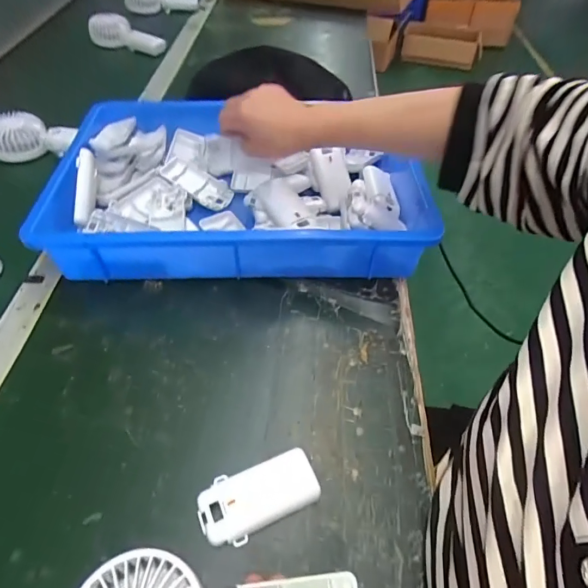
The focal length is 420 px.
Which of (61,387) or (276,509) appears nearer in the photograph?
(276,509)

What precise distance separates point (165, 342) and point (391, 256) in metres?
0.254

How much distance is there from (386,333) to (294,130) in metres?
0.235

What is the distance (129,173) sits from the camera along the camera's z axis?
22.15 inches

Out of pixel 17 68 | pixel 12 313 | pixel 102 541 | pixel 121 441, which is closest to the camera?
pixel 102 541

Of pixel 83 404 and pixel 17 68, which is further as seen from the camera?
pixel 17 68

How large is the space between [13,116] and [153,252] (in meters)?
0.452

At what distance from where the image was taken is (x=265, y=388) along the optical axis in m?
0.403

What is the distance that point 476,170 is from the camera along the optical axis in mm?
381

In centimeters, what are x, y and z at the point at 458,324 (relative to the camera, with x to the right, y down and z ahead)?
(50.0, 9.2, 129.2)

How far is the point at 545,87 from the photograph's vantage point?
1.098 ft

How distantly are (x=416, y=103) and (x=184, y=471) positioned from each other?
385 mm

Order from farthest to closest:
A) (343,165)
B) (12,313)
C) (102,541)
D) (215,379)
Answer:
(343,165), (12,313), (215,379), (102,541)

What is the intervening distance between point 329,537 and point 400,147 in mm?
374

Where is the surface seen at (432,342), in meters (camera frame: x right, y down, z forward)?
(0.430, 0.150, 1.320)

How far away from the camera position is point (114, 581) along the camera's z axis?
272 millimetres

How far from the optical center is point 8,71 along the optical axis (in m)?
0.811

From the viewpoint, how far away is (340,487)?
34.6 centimetres

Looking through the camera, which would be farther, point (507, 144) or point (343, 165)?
point (343, 165)

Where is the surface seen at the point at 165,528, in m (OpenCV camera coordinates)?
(-0.099, 0.181, 0.326)

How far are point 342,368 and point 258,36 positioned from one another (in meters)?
1.087

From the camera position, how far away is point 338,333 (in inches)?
17.42

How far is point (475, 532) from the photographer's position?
234 millimetres
